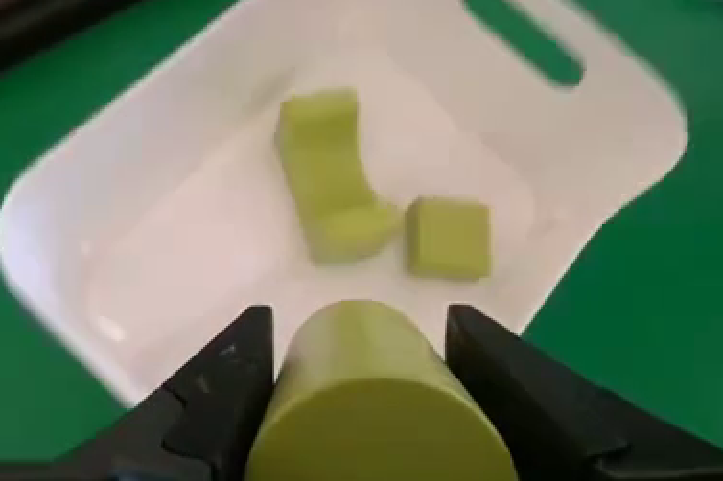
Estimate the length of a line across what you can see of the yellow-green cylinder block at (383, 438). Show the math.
Actual size: about 2.6 cm
Opposite edges: (256, 438), (503, 438)
Apparent size = 503 - 256 = 247 px
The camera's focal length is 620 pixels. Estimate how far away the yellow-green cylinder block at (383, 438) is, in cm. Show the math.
Depth = focal length * actual size / apparent size = 620 * 2.6 / 247 = 6.5 cm
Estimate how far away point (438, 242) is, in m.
0.25
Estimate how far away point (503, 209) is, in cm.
26.6
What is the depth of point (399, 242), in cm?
25.9
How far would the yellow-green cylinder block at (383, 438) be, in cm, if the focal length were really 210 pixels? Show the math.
Depth = focal length * actual size / apparent size = 210 * 2.6 / 247 = 2.2 cm
